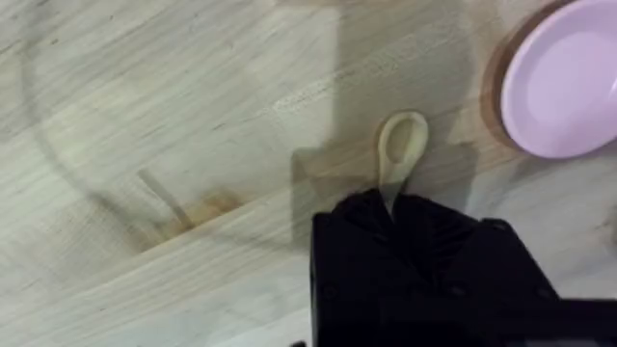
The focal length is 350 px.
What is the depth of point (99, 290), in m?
0.23
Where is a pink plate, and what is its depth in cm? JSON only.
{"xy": [569, 92], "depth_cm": 18.2}
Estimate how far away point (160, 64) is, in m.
0.17
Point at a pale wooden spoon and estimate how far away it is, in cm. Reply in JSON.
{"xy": [399, 146], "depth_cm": 19.7}
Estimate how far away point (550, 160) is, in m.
0.20
